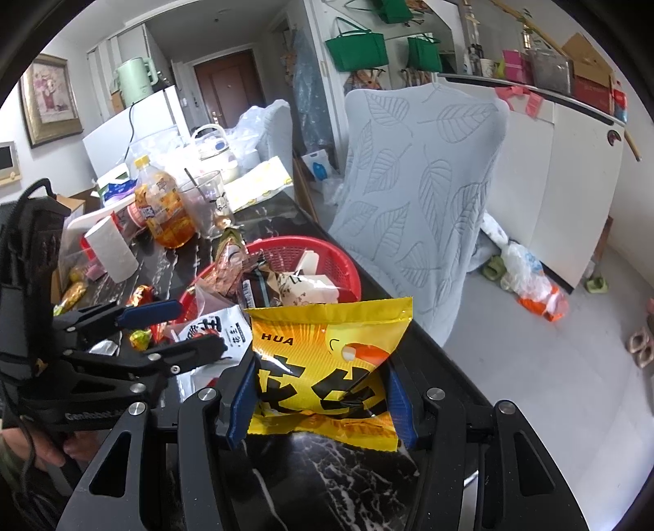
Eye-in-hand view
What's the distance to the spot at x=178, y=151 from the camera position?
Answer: Around 20.0 in.
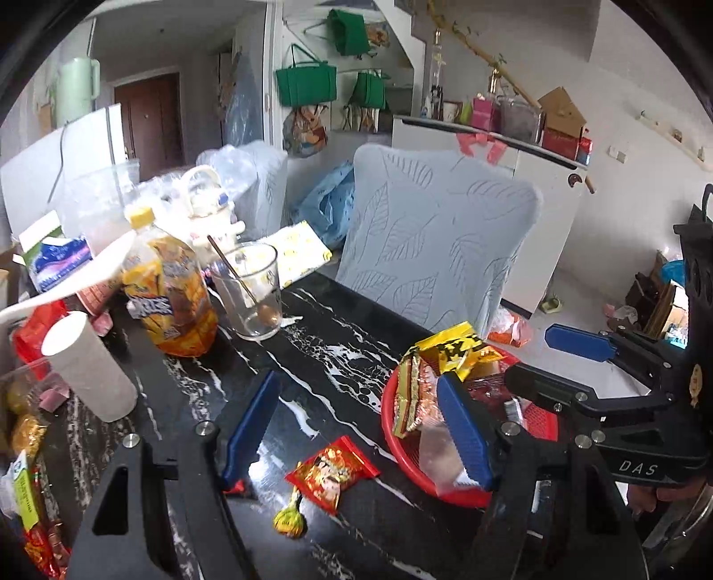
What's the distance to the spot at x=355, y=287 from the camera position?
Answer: Around 26.8 in.
